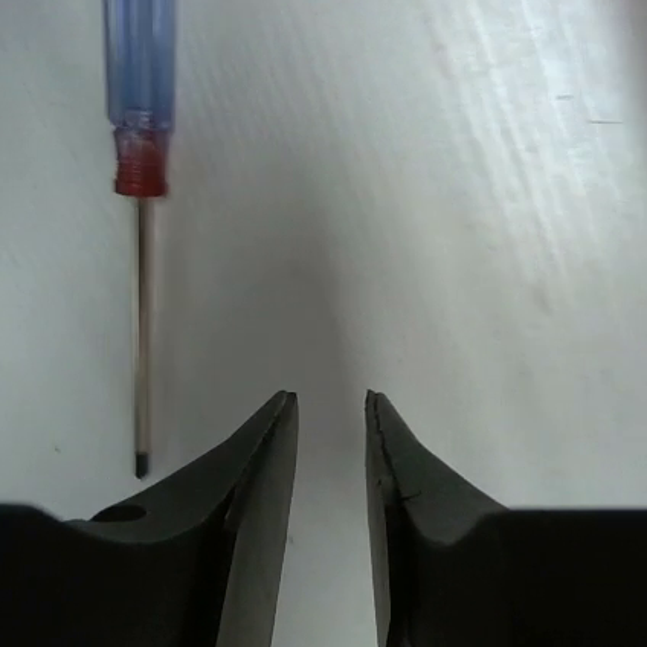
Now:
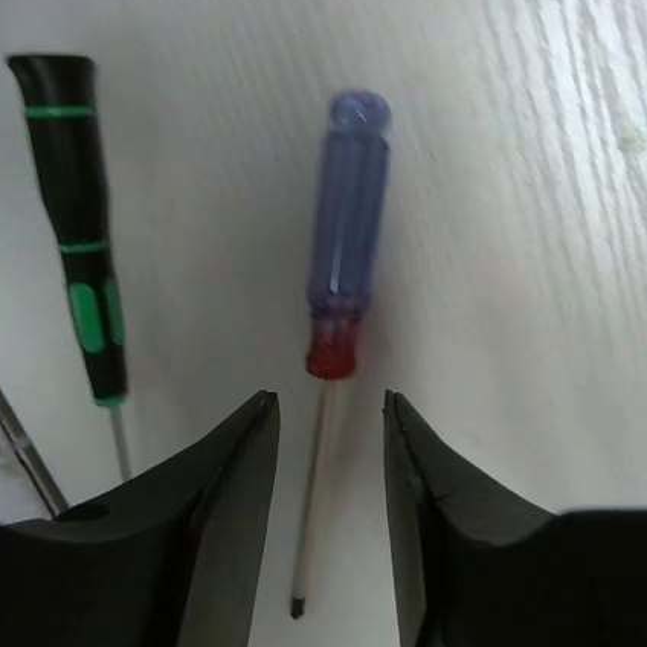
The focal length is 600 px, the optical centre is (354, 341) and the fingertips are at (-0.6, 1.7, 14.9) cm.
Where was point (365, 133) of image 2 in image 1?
out of view
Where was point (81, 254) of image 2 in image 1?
out of view
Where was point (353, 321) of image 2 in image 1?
[153, 136]
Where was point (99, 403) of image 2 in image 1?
out of view
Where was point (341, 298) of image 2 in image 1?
[137, 111]
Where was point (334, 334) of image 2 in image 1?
[137, 151]
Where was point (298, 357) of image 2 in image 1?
[107, 180]
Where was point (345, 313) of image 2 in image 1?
[144, 127]
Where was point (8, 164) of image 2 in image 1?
out of view
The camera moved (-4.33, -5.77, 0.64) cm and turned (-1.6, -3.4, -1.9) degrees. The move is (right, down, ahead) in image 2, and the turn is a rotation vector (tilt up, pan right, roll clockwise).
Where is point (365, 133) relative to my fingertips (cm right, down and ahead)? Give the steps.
Match in image 1: out of view, so can't triangulate
Estimated depth ≈ 14.2 cm
Right of the camera = (x − centre x) × depth / focal length = (365 − 354) × 14.2 / 600 = 0.3 cm
Down from the camera = (y − centre y) × depth / focal length = (133 − 341) × 14.2 / 600 = -4.9 cm
From the fingertips = (right, down, depth) − fingertips = (0.3, -4.9, 14.2) − (-0.6, 1.7, 14.9) = (0.9, -6.6, -0.7) cm
Between the fingers? no
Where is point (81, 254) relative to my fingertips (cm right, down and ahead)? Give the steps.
Match in image 1: out of view, so can't triangulate
Estimated depth ≈ 16.2 cm
Right of the camera = (x − centre x) × depth / focal length = (81 − 354) × 16.2 / 600 = -7.4 cm
Down from the camera = (y − centre y) × depth / focal length = (254 − 341) × 16.2 / 600 = -2.3 cm
From the fingertips = (right, down, depth) − fingertips = (-7.4, -2.3, 16.2) − (-0.6, 1.7, 14.9) = (-6.8, -4.0, 1.3) cm
Between the fingers? no
